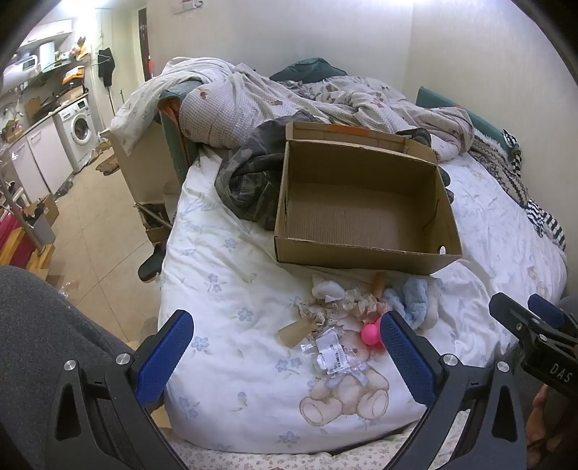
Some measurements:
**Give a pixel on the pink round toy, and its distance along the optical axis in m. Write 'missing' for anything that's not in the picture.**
column 372, row 334, 0.253 meters

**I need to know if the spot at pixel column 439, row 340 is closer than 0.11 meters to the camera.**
no

